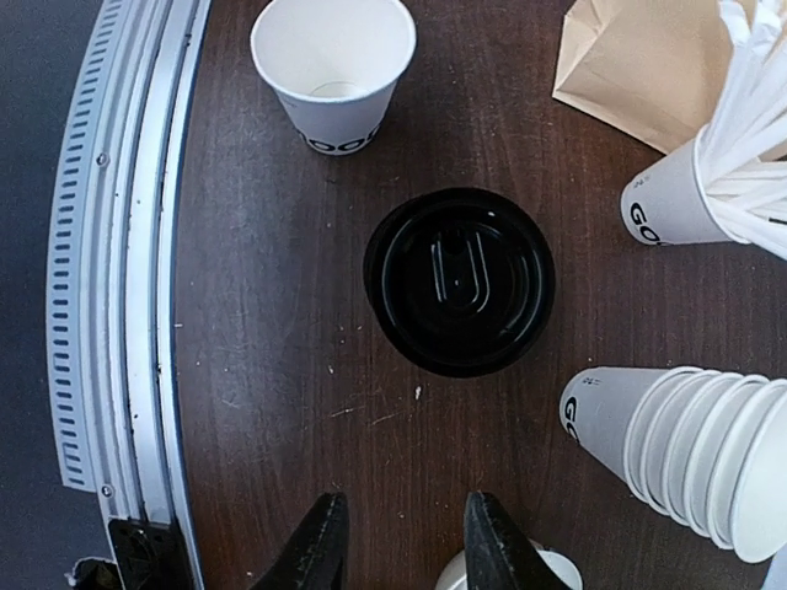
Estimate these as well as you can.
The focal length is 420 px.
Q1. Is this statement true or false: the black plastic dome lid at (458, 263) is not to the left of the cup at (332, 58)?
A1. true

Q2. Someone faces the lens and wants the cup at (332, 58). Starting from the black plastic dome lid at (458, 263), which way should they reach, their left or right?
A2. right

